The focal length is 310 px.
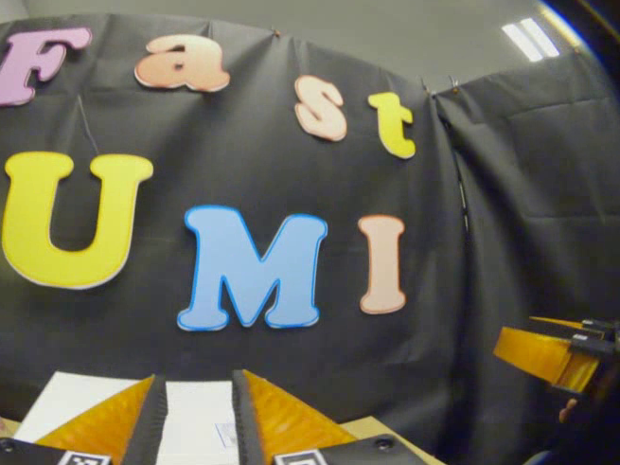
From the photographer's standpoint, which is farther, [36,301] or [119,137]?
[119,137]

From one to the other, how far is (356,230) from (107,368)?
731mm

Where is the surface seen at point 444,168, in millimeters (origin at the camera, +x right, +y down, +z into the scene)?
(525, -260, 1036)

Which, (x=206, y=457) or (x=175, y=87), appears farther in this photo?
(x=175, y=87)

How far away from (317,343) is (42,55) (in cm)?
118.6

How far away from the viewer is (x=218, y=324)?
0.61m

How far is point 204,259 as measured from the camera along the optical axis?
61.7cm

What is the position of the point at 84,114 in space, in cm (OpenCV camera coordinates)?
(-49.5, -33.5, 51.3)

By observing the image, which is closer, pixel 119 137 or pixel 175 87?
pixel 119 137

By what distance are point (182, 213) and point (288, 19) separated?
85.8cm

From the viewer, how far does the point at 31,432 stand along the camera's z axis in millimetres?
173

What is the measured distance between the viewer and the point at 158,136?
602 mm

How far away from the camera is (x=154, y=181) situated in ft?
1.93

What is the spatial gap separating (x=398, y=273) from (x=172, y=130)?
0.77m

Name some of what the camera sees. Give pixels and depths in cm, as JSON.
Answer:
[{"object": "microwave oven", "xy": [189, 447], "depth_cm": 27.7}]

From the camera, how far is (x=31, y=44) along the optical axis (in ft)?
1.39

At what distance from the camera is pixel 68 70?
49.1cm

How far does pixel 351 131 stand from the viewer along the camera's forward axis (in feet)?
2.76
